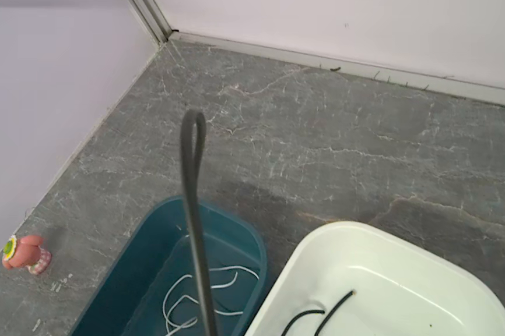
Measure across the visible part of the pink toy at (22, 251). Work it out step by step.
Physical span ≈ 6.4 cm
Opposite edges: (4, 248), (51, 258)
Span in the image = √((51 - 4)² + (258 - 248)²) = 48 px
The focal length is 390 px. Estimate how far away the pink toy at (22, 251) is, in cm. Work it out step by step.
Depth = focal length · physical span / span in the image = 390 · 6.4 / 48 = 52.0 cm
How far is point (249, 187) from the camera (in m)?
0.488
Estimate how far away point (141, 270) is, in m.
0.456
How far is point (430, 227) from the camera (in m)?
0.375
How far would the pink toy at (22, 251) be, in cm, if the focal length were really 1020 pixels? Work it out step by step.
Depth = focal length · physical span / span in the image = 1020 · 6.4 / 48 = 136.0 cm
